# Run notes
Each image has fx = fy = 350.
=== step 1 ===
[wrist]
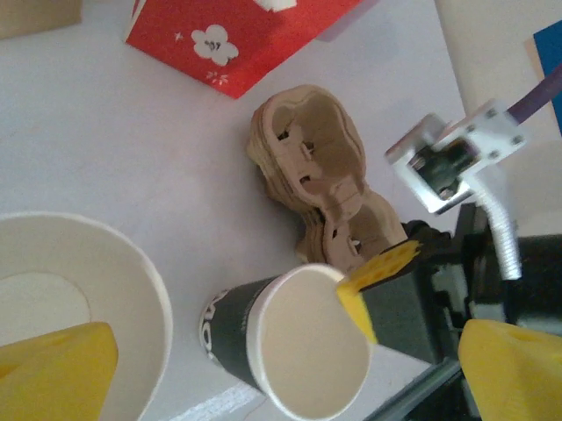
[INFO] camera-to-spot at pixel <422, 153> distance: 6.0 inches
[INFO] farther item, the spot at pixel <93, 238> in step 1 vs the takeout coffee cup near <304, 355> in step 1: The takeout coffee cup near <304, 355> in step 1
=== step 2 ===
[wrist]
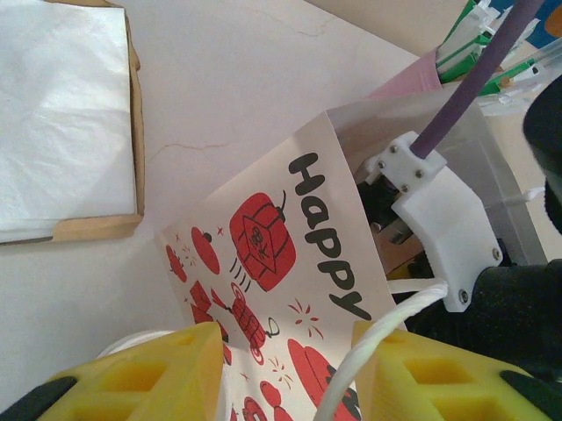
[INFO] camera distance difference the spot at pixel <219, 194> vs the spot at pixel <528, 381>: 5.6 inches
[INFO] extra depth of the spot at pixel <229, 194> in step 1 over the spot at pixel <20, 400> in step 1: 9.8 inches
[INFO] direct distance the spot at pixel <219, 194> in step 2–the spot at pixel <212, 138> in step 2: 8.4 inches
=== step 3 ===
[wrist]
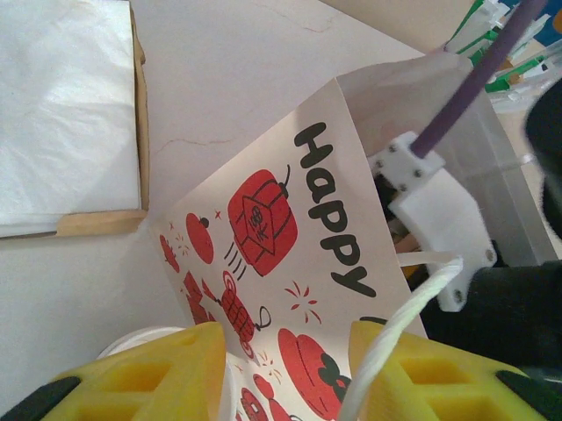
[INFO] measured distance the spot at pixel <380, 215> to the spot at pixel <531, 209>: 4.9 inches
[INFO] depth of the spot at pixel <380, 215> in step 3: 4.4 inches
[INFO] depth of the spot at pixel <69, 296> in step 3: 11.1 inches
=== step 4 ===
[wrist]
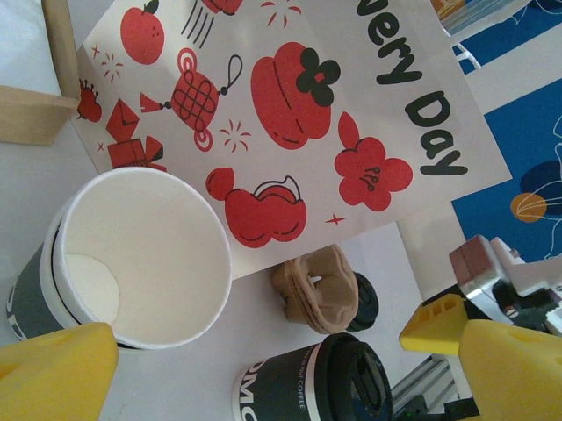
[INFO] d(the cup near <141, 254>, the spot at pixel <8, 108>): 4.8 inches
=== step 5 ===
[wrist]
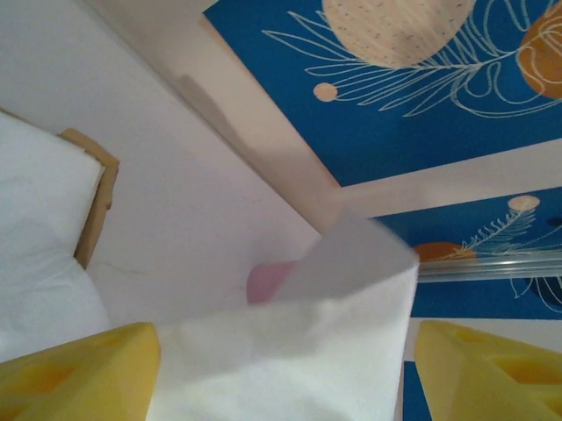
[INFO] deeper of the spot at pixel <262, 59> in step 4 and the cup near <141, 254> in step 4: The cup near <141, 254> in step 4
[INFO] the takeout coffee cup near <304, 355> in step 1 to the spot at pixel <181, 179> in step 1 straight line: 6.7 inches
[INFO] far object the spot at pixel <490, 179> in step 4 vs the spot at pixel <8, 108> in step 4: The spot at pixel <8, 108> in step 4
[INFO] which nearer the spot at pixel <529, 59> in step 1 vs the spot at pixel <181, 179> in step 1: The spot at pixel <181, 179> in step 1
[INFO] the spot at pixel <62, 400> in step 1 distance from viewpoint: 2.9 inches
